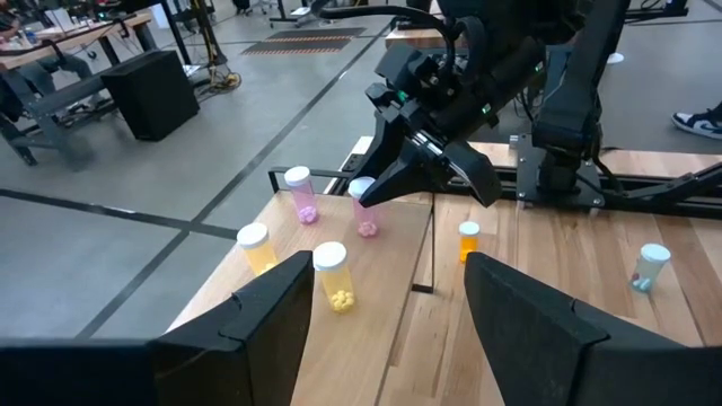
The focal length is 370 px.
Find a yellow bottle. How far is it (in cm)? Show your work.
Location: (329, 253)
Endpoints: (320, 280), (350, 274)
Size in pixels = √((350 - 320)² + (280 - 274)²) = 31 px
Real size ≈ 2.4 cm
Distance from the camera = focal length · real size / size in pixels = 370 · 2.4 / 31 = 28.6 cm
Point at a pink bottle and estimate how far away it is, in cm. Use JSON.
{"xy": [297, 176], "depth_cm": 37.4}
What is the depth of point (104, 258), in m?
1.903
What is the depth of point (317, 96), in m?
3.205
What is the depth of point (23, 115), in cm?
287.4
